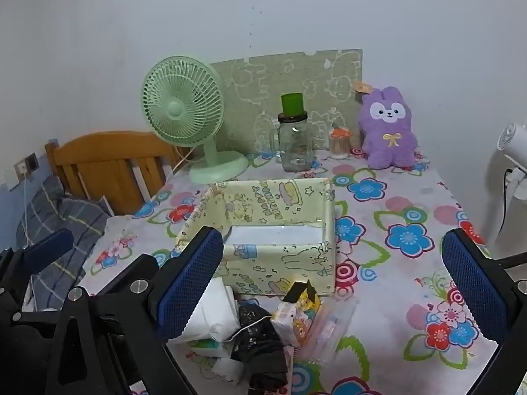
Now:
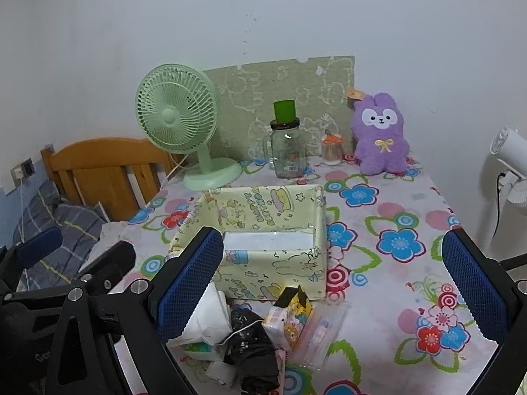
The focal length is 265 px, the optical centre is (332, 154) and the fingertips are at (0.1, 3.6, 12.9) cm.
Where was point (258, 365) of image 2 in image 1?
[266, 361]
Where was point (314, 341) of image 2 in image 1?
[323, 337]
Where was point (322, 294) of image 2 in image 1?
[331, 289]
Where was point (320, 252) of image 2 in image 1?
[330, 247]
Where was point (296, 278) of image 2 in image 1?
[305, 273]
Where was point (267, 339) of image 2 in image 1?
[275, 336]
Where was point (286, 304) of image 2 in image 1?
[295, 300]
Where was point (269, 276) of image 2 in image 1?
[278, 271]
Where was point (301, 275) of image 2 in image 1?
[310, 269]
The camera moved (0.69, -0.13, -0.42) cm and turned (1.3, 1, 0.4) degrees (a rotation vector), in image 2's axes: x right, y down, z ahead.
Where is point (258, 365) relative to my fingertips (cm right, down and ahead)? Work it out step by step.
Match in image 1: (266, 361)
Lens distortion: too large to triangulate
Depth by eye ≈ 18.8 cm
Right of the camera ≈ -7.1 cm
Down from the camera ≈ 20.4 cm
From the fingertips = (right, down, depth) − fingertips = (-7.1, 20.4, 18.8) − (0.1, 3.6, 12.9) = (-7.2, 16.8, 5.9) cm
Would the fingertips close on that exact spot? no
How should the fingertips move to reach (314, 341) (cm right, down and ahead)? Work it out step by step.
Match in image 1: (323, 337)
Lens distortion: too large to triangulate
Depth by eye ≈ 23.4 cm
Right of the camera ≈ -1.9 cm
Down from the camera ≈ 20.2 cm
From the fingertips = (right, down, depth) − fingertips = (-1.9, 20.2, 23.4) − (0.1, 3.6, 12.9) = (-2.0, 16.6, 10.5) cm
Would the fingertips close on that exact spot? no
